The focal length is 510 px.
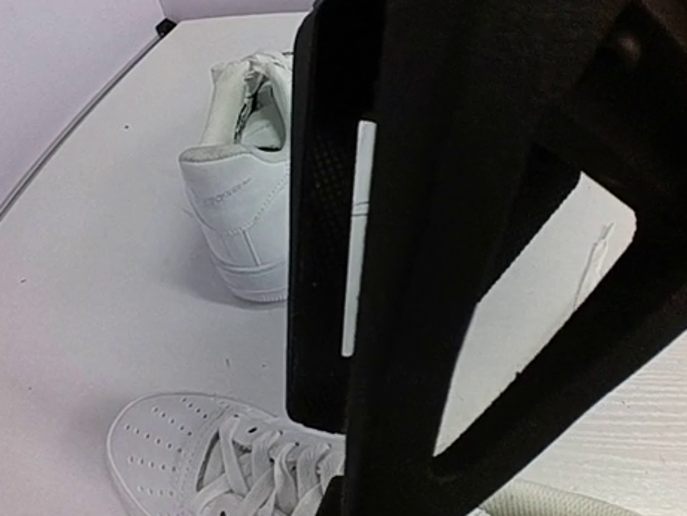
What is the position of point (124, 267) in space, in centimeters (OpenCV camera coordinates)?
(-17.4, 0.9, 37.9)

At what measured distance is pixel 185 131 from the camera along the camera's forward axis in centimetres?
48.3

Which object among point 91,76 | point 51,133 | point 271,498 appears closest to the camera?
point 271,498

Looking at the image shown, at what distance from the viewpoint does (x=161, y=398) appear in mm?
246

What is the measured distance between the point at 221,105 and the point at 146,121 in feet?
0.797

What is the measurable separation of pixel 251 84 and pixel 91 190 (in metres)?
0.233

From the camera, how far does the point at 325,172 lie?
0.088 metres

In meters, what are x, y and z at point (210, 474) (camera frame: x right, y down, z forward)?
(-0.057, 0.092, 0.197)

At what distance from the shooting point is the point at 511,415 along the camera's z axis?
6.4cm

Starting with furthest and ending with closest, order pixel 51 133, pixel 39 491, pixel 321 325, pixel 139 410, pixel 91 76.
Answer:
pixel 91 76
pixel 51 133
pixel 39 491
pixel 139 410
pixel 321 325

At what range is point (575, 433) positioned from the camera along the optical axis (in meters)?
0.245

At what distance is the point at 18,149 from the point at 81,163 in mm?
111

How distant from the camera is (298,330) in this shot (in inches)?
3.61

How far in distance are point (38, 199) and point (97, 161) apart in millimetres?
76

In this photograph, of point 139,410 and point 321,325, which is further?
point 139,410

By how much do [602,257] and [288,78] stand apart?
0.790 feet

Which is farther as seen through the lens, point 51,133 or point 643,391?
point 51,133

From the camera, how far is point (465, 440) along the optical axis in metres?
0.067

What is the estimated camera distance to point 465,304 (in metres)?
0.050

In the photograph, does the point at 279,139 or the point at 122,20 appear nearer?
the point at 279,139

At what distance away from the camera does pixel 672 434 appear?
0.230 meters

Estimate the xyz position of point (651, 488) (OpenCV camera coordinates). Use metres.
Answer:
(0.161, 0.125, 0.216)

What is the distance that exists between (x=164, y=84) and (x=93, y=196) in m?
0.188
